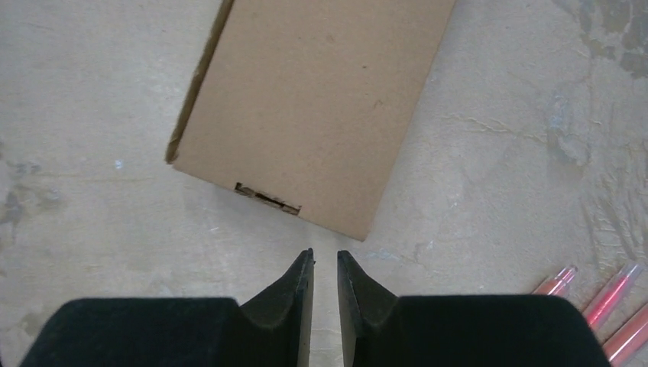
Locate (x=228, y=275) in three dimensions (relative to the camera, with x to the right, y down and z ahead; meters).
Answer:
(-0.059, 0.051, 0.194)

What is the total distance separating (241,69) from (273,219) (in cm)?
8.7

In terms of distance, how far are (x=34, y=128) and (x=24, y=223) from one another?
0.057m

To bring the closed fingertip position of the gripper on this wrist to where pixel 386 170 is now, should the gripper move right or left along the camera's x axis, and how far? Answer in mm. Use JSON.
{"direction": "right", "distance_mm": 26}

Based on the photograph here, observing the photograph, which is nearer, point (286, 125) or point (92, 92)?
point (286, 125)

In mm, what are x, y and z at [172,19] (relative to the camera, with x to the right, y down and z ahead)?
(-94, -100, 195)

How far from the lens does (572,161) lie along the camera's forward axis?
0.193m

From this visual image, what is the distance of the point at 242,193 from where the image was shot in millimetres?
142

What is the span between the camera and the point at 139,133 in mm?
195

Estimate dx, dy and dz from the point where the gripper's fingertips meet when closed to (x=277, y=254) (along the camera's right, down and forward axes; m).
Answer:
(-0.029, 0.013, 0.046)

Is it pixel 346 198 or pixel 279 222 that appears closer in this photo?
pixel 346 198

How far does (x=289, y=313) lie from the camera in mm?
74

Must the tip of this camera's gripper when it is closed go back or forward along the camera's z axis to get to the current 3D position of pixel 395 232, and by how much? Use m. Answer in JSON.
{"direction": "forward", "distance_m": 0.045}

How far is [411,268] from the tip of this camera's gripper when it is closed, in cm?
7.0

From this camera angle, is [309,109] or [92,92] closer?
[309,109]

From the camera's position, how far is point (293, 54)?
5.61 inches

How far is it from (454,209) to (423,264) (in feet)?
0.120

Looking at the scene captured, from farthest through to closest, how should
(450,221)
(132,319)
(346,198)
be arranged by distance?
(450,221), (346,198), (132,319)

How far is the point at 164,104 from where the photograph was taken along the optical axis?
0.195 meters

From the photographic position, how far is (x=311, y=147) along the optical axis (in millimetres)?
142

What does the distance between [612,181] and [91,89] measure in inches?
12.33

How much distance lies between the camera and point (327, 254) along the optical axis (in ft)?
0.635

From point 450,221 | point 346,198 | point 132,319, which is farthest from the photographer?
point 450,221

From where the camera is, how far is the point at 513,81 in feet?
0.635

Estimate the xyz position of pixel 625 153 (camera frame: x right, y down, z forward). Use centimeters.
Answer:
(17.4, -2.0, 19.3)

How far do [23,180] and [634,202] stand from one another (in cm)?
36.2
